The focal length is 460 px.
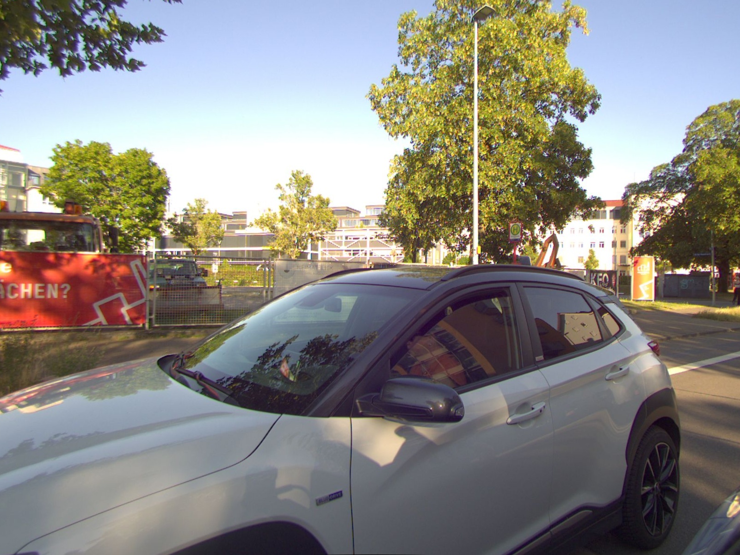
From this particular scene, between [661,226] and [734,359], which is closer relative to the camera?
[734,359]

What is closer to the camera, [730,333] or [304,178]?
[730,333]

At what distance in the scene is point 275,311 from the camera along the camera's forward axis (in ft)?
8.41

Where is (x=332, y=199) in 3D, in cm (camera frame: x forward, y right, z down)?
(3251, -264, -532)

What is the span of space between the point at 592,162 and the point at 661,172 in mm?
31522

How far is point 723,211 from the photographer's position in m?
22.2

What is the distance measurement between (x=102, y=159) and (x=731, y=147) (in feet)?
111

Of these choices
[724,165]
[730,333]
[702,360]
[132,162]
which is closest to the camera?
[702,360]

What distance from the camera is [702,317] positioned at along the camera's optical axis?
17.8 meters

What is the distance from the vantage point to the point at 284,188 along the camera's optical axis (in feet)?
103

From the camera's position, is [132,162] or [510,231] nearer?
[510,231]

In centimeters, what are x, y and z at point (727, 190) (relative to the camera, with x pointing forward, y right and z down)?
(2005, 1568, -368)

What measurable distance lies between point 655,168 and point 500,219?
95.5 ft

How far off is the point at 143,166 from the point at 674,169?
42.4 m

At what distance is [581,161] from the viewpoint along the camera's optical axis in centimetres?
1524

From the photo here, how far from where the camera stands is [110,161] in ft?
87.5

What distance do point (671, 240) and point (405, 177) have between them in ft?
106

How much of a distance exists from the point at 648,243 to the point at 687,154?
738 centimetres

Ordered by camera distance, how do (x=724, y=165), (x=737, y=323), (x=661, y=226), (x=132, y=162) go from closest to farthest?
(x=737, y=323) < (x=724, y=165) < (x=132, y=162) < (x=661, y=226)

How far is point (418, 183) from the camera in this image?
16183mm

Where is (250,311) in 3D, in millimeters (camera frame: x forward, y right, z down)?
(2742, -713, 197)

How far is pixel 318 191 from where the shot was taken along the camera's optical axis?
3188 centimetres

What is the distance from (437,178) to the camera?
642 inches
